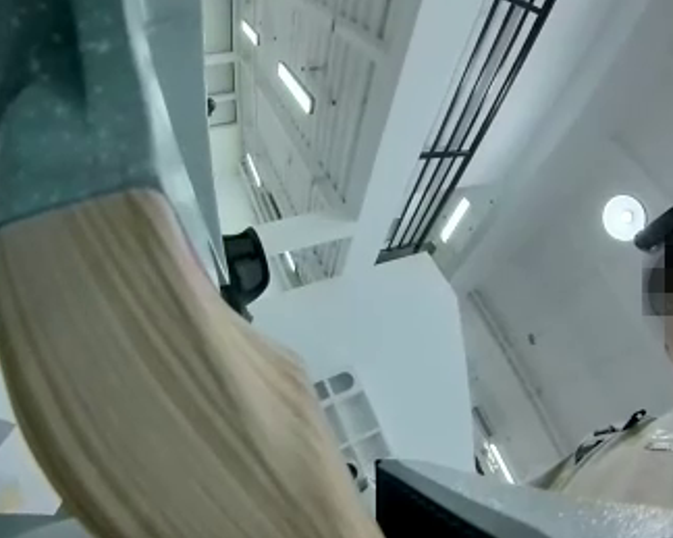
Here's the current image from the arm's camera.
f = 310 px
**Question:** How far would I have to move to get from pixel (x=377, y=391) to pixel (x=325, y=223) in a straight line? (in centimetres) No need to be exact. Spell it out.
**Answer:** One hundred sixty-six centimetres.

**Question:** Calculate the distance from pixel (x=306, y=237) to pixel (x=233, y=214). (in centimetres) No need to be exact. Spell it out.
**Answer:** Two hundred seventy-seven centimetres.

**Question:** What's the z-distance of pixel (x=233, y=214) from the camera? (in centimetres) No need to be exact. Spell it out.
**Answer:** Five hundred eighteen centimetres.

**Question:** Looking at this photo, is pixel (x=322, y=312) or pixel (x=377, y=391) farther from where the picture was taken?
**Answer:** Pixel (x=322, y=312).

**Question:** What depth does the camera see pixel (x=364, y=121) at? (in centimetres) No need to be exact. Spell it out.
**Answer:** Two hundred sixty-one centimetres.

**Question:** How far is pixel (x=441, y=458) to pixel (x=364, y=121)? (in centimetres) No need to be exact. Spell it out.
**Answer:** Three hundred nine centimetres.

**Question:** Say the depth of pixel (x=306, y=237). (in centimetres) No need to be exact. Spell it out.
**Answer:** Two hundred eighty-nine centimetres.

